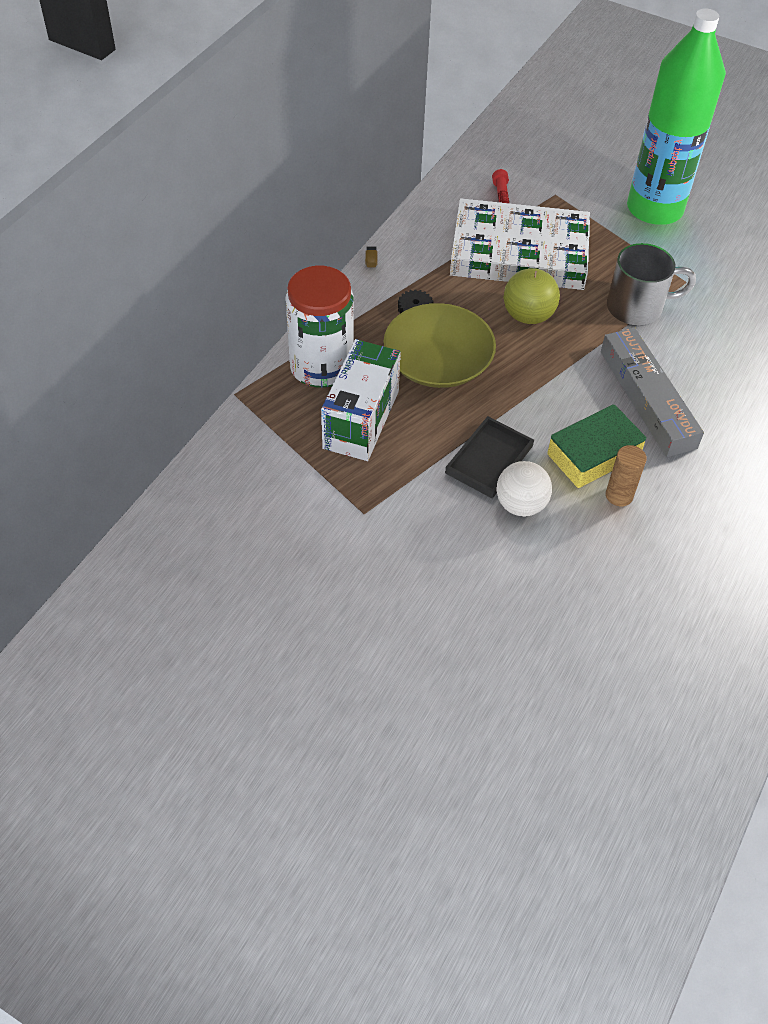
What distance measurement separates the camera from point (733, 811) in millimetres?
1163

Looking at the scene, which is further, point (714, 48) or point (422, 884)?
point (714, 48)

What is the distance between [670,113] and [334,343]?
584 mm

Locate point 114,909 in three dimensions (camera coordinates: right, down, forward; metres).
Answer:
(-0.262, 0.386, 1.092)

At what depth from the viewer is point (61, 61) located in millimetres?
3299

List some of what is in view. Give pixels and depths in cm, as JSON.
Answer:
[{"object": "plug", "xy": [371, 257], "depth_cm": 162.3}, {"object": "box", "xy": [360, 400], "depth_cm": 137.4}]

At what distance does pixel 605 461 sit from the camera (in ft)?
4.553

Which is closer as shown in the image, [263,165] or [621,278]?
[621,278]

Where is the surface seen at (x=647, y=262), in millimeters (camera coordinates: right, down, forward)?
(369, -349, 1573)

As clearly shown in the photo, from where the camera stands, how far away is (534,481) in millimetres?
1328

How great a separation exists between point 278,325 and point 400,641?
116.8cm

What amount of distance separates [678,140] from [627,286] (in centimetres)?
23.8

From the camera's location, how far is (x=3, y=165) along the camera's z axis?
3.014m

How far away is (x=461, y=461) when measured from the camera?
1.418 m

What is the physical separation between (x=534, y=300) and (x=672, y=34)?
809mm

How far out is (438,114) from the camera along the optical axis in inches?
125.58

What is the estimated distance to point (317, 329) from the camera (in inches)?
54.91

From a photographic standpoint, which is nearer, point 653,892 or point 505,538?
point 653,892
